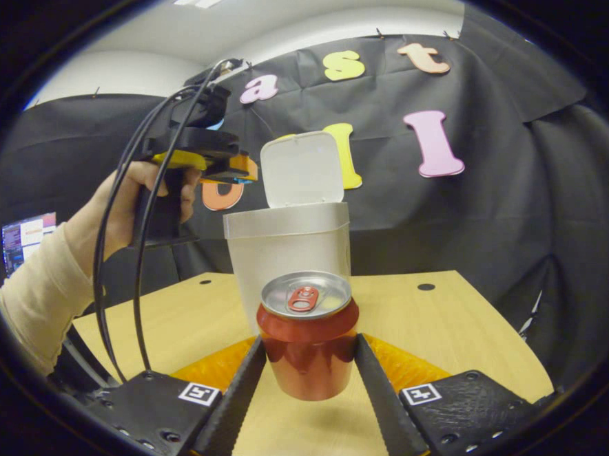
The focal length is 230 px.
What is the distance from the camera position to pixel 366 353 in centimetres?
10.8

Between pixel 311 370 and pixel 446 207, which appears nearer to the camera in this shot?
pixel 311 370

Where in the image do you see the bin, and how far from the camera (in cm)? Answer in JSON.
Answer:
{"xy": [288, 252], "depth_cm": 31.8}

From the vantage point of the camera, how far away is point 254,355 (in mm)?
109

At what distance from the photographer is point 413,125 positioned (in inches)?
24.85

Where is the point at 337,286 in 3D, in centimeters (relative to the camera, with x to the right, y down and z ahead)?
(1.9, 3.9, 12.4)

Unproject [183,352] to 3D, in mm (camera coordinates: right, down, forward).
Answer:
(-258, 287, 339)

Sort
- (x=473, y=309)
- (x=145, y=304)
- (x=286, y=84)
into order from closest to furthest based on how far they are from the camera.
(x=473, y=309) → (x=145, y=304) → (x=286, y=84)

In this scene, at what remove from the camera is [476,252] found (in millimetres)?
575

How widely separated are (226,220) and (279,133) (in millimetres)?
695

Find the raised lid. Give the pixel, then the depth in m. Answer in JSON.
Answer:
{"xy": [301, 168], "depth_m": 0.480}

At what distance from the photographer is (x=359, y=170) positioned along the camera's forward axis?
741mm

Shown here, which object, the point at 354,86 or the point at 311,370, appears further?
the point at 354,86

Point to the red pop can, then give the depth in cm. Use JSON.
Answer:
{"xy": [308, 335], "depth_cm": 9.9}

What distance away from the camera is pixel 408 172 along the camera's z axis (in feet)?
2.15

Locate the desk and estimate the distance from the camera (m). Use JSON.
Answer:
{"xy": [455, 324], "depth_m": 0.322}

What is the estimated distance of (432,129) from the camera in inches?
23.47

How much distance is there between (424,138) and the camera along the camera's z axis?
2.021 ft

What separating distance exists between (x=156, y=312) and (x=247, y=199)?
2.083ft

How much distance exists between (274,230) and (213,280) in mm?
723

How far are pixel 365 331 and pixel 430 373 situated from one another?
36.1 centimetres
